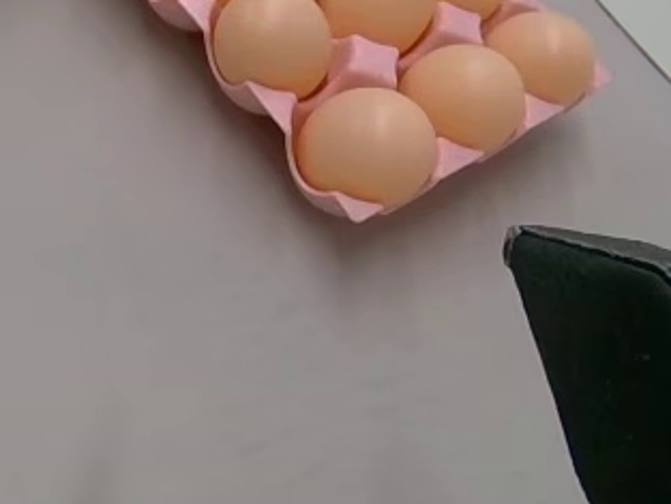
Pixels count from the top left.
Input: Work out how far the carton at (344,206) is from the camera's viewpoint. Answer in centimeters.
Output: From where the picture was taken, the carton at (344,206) is about 26 cm away.
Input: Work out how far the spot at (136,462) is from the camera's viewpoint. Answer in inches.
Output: From where the picture was taken, the spot at (136,462) is about 8 in away.
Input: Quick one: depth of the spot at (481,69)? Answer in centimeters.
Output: The spot at (481,69) sits 28 cm from the camera.
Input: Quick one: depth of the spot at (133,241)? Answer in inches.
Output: Looking through the camera, the spot at (133,241) is about 10 in away.
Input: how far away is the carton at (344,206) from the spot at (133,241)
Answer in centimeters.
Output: Straight-line distance, the spot at (133,241) to the carton at (344,206): 6 cm.
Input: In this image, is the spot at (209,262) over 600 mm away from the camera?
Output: no
